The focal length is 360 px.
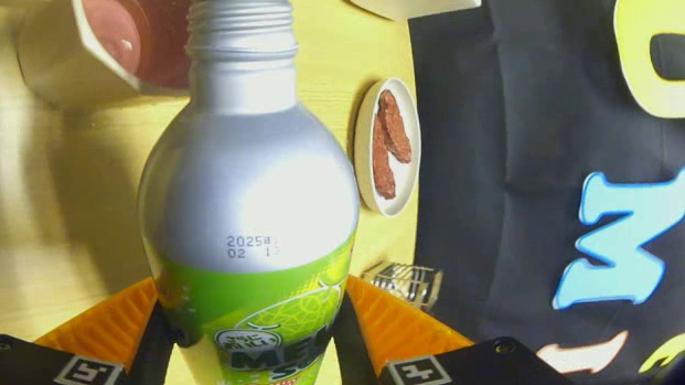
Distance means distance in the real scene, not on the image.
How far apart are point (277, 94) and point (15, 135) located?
198 mm

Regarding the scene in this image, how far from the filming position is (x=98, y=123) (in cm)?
20.3

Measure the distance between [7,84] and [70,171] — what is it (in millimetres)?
82

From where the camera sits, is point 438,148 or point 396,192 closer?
point 396,192

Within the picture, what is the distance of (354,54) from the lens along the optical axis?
0.48 meters

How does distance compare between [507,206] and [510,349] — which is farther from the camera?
[507,206]

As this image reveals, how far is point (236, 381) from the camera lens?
4.61 inches

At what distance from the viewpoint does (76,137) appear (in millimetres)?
192

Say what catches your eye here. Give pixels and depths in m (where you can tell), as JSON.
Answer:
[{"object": "silver bottle", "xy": [246, 189], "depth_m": 0.080}, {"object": "cup", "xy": [141, 7]}]

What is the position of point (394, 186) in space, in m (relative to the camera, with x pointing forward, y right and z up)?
(0.532, 0.077, 0.008)

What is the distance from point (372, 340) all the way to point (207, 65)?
104 mm

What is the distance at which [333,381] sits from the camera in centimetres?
53.0

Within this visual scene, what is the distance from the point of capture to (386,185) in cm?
50.7

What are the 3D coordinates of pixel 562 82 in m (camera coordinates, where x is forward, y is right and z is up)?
(0.580, 0.444, 0.212)

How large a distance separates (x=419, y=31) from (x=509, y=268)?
23.64 inches

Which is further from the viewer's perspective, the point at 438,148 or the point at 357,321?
the point at 438,148

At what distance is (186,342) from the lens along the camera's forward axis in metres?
0.11

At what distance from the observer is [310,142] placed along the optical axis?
90mm
